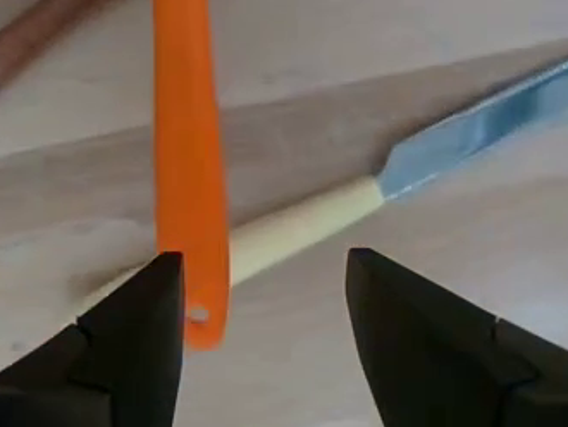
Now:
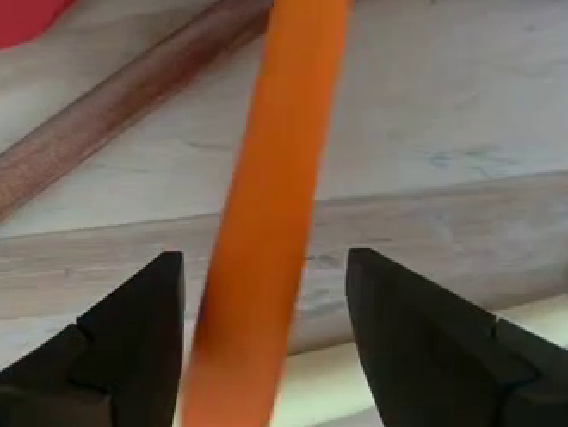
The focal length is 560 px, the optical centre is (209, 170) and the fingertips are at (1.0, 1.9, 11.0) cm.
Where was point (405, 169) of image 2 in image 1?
[243, 88]
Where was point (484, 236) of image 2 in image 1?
[305, 136]
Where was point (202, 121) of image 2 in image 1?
[89, 58]
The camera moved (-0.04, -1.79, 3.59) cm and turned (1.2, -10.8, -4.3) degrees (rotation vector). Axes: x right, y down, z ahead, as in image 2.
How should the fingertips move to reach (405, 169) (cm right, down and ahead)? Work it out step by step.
Same point in image 1: (243, 88)
Lens distortion: small
Corrected for the turn = (243, 88) rotated by (-1.2, 10.8, 4.3) degrees = (357, 105)
Shift in y = 105 - 169 = -64 px
Pixels from centre = 105 - 170 = -65 px
Depth = (focal length * move down - pixels from centre * move ahead) / shift = (560 * (-1.79) - (-65) * 3.59) / (-64) = (-1002.4 - (-233.35)) / (-64) = -769.05 / (-64) = 12.0 cm
Right of the camera = (x - centre x) * depth / focal length = (405 - 209) * 12.0 / 560 = 4.2 cm
Down from the camera = (y - centre y) * depth / focal length = (169 - 170) * 12.0 / 560 = 0.0 cm
From the fingertips = (right, down, depth) - fingertips = (4.2, 0.0, 12.0) - (1.0, 1.9, 11.0) = (3.2, -1.9, 1.0) cm
Would closing now pinch that exact spot? no
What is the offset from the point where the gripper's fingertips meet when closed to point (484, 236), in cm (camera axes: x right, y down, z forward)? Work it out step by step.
Same point in image 1: (305, 136)
Lens distortion: small
Corrected for the turn = (305, 136) rotated by (-1.2, 10.8, 4.3) degrees = (420, 158)
Shift in y = 158 - 236 = -78 px
Pixels from centre = 158 - 170 = -12 px
Depth = (focal length * move down - pixels from centre * move ahead) / shift = (560 * (-1.79) - (-12) * 3.59) / (-78) = (-1002.4 - (-43.08)) / (-78) = -959.32 / (-78) = 12.3 cm
Right of the camera = (x - centre x) * depth / focal length = (484 - 209) * 12.3 / 560 = 6.0 cm
Down from the camera = (y - centre y) * depth / focal length = (236 - 170) * 12.3 / 560 = 1.4 cm
From the fingertips = (right, down, depth) - fingertips = (6.0, 1.4, 12.3) - (1.0, 1.9, 11.0) = (5.0, -0.5, 1.3) cm
Would closing now pinch that exact spot? no
